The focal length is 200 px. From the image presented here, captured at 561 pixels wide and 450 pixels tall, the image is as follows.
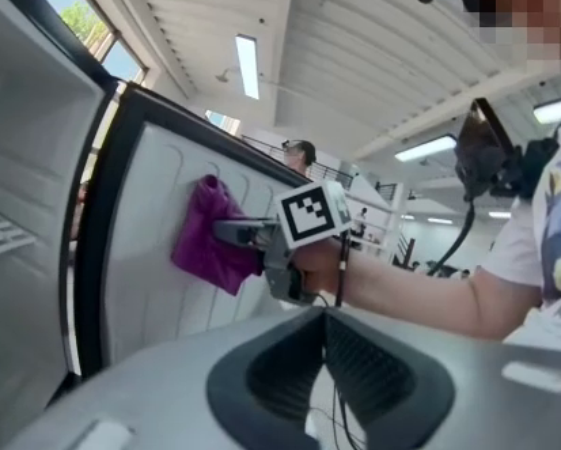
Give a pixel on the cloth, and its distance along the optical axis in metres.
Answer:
(212, 238), 0.296 metres

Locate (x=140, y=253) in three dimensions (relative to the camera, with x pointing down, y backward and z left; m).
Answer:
(0.039, -0.253, 0.185)

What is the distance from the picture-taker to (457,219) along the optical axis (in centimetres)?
348.9

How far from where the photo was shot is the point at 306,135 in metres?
3.733

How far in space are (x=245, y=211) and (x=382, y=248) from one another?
14.077 feet

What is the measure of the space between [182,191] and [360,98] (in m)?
2.753

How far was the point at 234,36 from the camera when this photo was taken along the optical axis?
5.950ft

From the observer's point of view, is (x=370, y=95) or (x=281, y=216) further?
(x=370, y=95)

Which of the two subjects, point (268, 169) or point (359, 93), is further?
point (359, 93)

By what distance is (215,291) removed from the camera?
35.2 centimetres

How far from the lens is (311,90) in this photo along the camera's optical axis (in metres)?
2.433

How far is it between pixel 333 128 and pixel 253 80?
1.764 meters

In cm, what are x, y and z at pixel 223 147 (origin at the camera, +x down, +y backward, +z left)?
(-11.1, -28.7, 8.5)

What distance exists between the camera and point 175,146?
24.7cm

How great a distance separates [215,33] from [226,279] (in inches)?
112.60

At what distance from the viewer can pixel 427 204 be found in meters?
3.830

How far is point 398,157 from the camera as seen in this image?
279.6 cm

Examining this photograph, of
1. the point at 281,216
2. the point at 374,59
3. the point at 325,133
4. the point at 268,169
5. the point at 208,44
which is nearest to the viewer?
the point at 281,216
